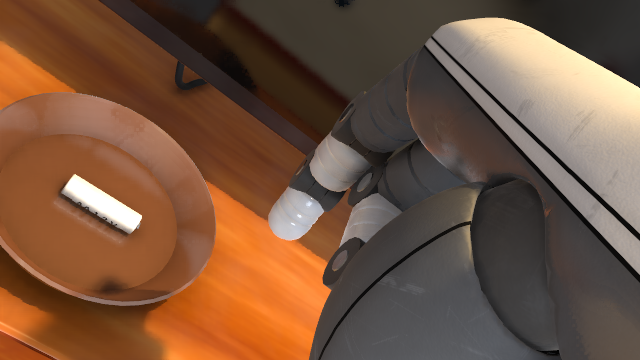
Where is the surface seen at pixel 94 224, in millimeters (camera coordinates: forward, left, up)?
(356, 138, -27)

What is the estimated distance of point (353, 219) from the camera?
22.0 centimetres

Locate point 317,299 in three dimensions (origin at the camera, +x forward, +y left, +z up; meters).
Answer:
(0.458, 0.002, -0.094)

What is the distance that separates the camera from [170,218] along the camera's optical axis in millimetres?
398

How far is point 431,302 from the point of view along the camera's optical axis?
10.3 centimetres

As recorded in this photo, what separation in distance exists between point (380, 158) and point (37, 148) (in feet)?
0.781

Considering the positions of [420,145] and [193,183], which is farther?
[193,183]

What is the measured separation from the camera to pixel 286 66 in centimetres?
36.9

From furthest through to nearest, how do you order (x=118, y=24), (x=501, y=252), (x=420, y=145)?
(x=118, y=24), (x=420, y=145), (x=501, y=252)

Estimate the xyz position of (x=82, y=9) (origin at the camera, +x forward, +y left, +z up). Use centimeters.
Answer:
(46.7, 19.0, 13.7)

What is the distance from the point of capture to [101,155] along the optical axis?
389 millimetres

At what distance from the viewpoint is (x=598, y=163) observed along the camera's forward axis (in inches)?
3.65

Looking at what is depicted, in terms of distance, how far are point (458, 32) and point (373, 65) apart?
0.211m

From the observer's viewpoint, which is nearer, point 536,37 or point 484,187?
point 484,187

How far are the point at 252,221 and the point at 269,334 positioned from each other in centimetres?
9.4

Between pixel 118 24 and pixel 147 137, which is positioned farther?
pixel 118 24

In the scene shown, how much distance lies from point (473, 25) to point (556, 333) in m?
0.089

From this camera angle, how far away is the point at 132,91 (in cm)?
45.2

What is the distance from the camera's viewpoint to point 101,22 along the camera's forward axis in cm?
47.3

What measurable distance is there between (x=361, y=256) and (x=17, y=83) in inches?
13.61

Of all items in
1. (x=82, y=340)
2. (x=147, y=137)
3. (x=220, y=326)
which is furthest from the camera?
(x=147, y=137)

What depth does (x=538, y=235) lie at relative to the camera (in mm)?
97
